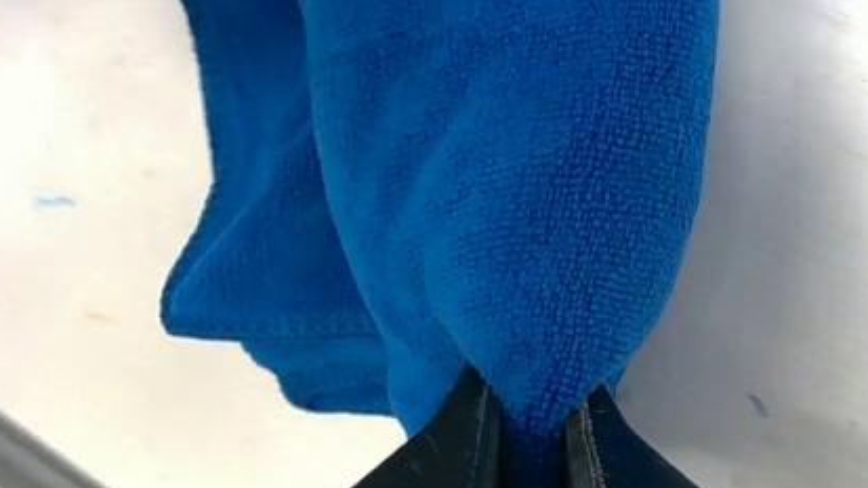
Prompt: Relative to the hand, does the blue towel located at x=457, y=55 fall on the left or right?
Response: Left!

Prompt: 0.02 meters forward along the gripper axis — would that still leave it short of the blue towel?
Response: Yes.

